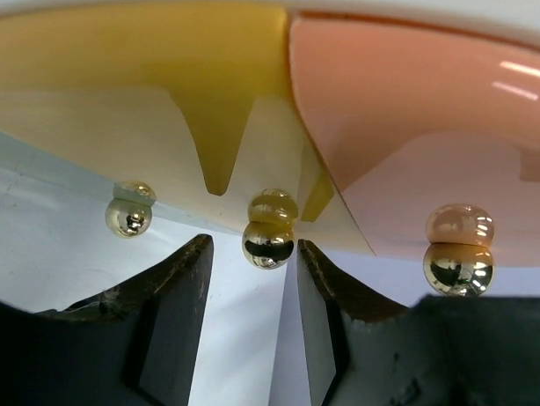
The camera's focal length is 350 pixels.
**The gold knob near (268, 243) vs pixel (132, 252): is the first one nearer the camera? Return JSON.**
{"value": true}

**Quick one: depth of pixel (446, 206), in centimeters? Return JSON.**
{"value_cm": 9.0}

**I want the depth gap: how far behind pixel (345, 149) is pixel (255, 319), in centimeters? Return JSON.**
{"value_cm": 43.6}

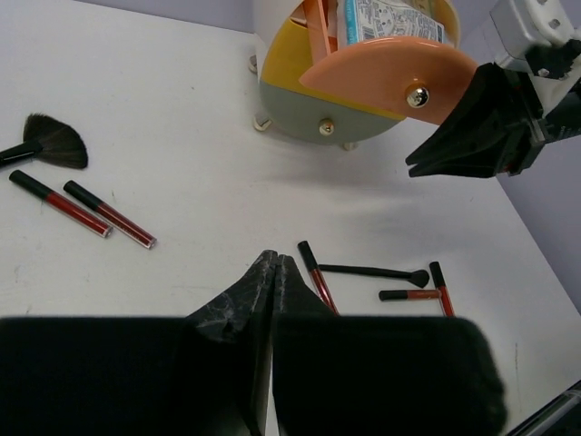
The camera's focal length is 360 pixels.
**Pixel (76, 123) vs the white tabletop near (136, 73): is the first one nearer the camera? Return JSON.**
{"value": true}

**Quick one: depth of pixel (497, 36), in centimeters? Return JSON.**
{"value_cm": 23.1}

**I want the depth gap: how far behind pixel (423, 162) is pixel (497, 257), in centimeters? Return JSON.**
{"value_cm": 26.4}

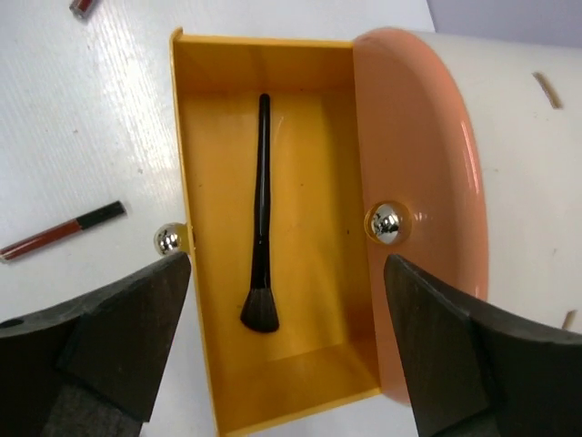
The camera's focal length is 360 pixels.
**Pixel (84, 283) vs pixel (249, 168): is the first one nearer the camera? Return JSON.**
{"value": false}

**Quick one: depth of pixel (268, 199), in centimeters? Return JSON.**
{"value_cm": 26.2}

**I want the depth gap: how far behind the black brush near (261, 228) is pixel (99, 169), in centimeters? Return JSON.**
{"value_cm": 6.4}

